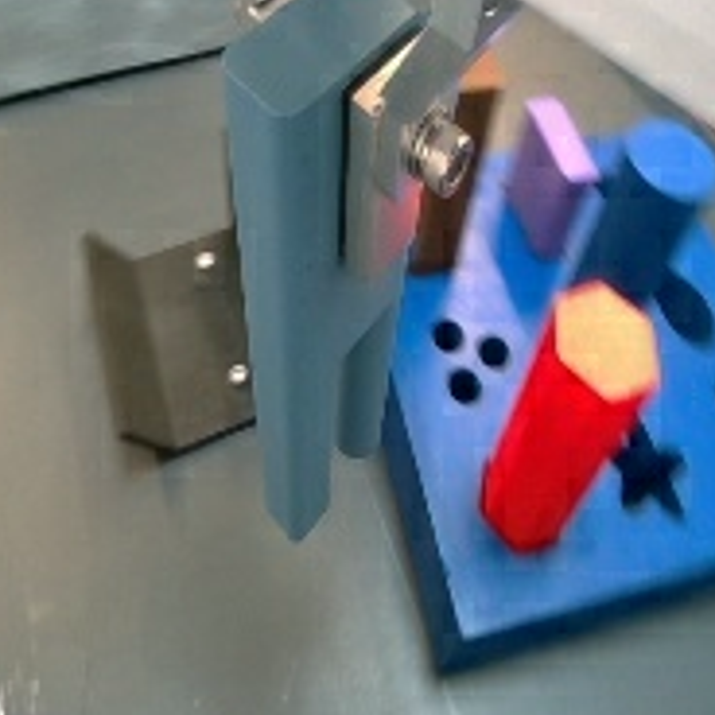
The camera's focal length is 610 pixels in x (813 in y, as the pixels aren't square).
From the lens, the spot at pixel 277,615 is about 32.2cm away.
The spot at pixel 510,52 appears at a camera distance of 56.9cm.
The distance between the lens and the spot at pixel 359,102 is 11.7cm.
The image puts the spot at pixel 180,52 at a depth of 51.8cm.
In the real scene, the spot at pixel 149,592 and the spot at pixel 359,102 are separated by 26.6cm, point to point.
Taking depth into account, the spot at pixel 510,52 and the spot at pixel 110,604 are 48.7cm apart.
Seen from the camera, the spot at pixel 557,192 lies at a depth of 35.4cm.
